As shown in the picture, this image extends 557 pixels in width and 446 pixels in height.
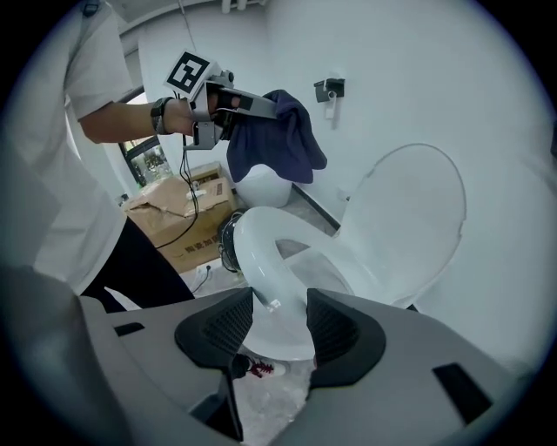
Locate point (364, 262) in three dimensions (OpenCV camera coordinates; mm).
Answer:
(288, 131, 405)

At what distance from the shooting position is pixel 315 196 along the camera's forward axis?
1.279 metres

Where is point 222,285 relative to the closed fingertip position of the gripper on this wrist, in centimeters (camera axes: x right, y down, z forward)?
(-38.4, 34.5, 67.3)

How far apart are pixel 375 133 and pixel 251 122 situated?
0.664m

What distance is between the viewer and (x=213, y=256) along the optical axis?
0.897m

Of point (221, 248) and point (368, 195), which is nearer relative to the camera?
point (368, 195)

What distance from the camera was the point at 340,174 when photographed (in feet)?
2.776

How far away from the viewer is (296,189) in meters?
1.620

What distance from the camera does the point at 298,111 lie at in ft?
0.475

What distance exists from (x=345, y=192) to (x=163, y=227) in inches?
47.76

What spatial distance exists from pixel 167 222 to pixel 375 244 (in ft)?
3.382

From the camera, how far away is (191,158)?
124.8 centimetres

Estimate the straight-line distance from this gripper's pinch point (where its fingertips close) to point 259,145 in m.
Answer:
0.216

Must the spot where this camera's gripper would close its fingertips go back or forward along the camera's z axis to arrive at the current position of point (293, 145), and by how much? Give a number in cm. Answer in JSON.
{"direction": "forward", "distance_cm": 7.3}

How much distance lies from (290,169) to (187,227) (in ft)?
2.580

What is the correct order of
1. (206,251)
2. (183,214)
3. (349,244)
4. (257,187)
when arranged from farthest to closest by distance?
(257,187) > (206,251) > (183,214) > (349,244)

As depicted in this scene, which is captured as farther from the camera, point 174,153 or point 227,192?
point 174,153

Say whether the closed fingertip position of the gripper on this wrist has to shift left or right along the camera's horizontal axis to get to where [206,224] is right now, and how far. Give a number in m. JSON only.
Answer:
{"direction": "left", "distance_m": 0.463}

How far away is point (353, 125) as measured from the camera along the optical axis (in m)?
0.582

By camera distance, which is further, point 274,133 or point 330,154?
point 330,154

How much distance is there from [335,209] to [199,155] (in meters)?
1.564

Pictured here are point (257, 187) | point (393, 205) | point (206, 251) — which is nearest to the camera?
point (393, 205)

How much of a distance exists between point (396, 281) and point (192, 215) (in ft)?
3.213

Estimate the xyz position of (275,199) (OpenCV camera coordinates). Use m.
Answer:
(-0.063, -0.262, 1.315)

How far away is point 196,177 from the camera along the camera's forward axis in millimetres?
1047

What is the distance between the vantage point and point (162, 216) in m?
0.641

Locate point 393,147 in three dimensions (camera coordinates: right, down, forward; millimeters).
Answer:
(508, -350, 436)
